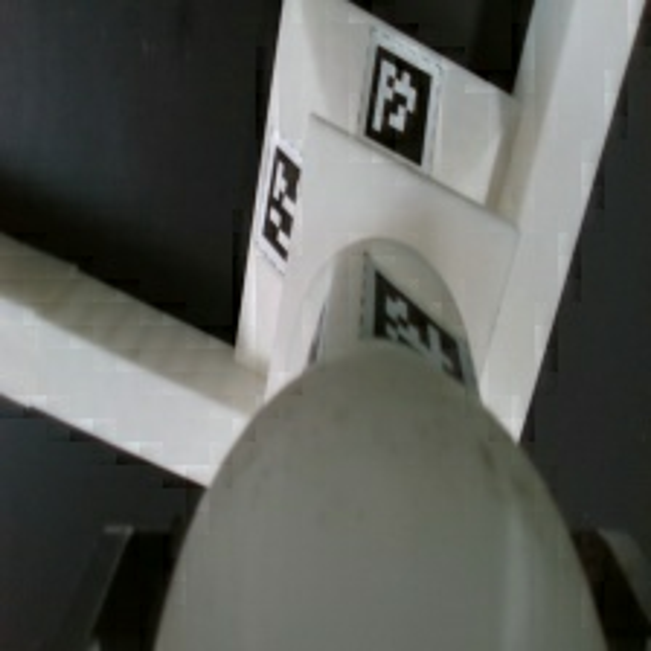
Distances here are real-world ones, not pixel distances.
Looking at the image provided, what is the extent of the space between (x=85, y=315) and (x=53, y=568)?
8.9 centimetres

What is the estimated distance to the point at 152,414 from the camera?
0.536 ft

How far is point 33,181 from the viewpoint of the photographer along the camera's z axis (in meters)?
0.178

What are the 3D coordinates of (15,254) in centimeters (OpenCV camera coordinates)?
(-12.0, -1.4, 17.6)

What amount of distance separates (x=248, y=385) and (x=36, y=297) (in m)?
0.077

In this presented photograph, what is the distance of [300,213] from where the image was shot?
0.117 m

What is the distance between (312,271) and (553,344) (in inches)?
4.80

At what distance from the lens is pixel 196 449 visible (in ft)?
0.545

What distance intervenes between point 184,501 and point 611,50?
0.620ft

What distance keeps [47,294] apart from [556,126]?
0.584 feet

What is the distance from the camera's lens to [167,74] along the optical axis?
170mm

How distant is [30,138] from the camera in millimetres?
174

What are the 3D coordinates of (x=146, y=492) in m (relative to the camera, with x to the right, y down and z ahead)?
(-0.082, 0.043, 0.206)

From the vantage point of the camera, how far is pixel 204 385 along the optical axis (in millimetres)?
167

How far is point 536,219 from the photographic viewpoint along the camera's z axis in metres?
0.149

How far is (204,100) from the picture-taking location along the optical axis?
171 millimetres

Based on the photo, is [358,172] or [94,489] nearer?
[358,172]

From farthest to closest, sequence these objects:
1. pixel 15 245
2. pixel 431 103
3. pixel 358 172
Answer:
1. pixel 15 245
2. pixel 431 103
3. pixel 358 172

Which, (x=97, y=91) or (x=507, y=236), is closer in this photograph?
(x=507, y=236)

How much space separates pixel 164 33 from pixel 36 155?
58mm

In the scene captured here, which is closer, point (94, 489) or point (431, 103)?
point (431, 103)

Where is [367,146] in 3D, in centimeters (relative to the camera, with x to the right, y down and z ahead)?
(0.9, -2.4, 11.3)

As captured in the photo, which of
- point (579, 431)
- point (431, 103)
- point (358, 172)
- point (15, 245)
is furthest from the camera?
point (579, 431)
